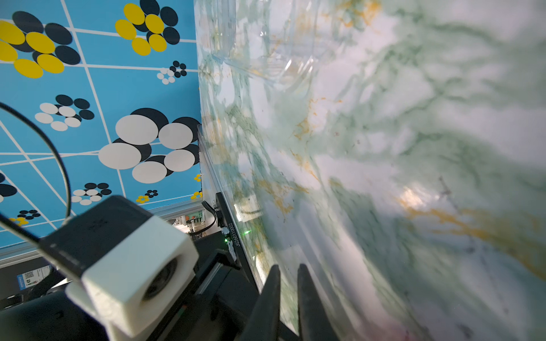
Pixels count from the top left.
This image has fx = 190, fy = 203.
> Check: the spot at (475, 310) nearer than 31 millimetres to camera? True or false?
False.
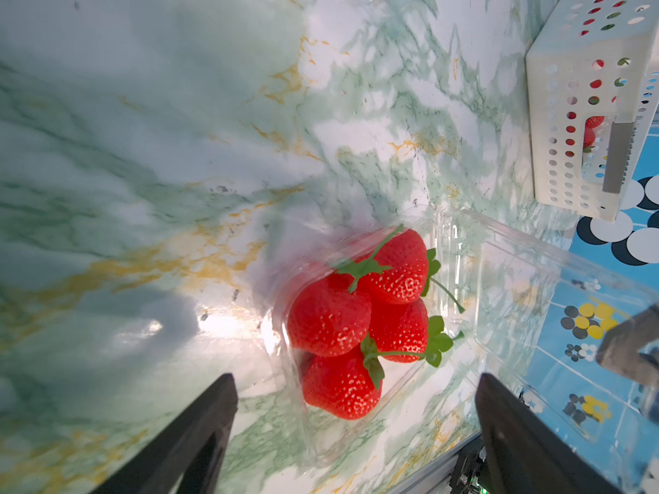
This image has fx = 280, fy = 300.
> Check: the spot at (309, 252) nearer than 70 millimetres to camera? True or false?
False.
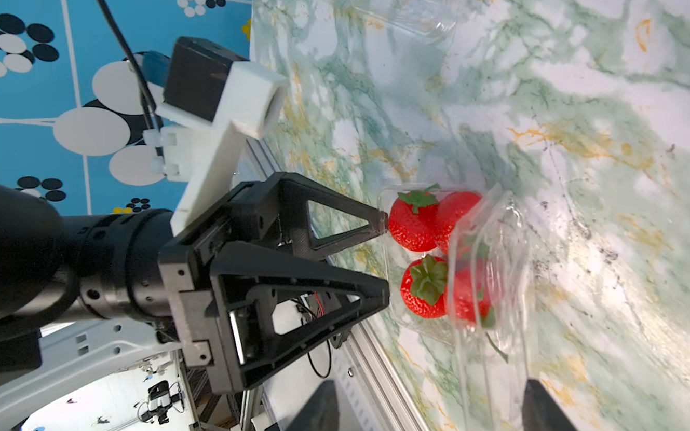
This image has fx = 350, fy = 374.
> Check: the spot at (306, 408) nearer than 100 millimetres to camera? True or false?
True.
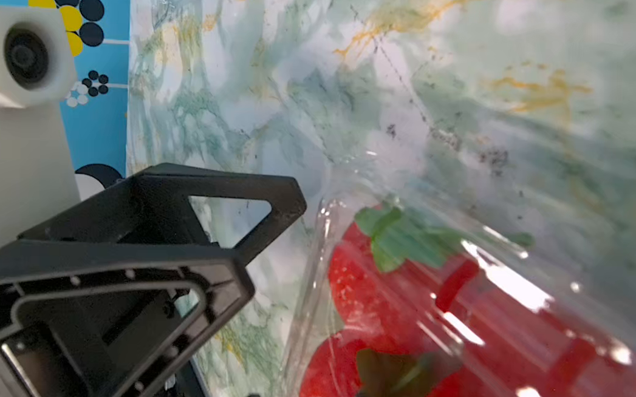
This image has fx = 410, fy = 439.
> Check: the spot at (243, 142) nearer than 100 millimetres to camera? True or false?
False.
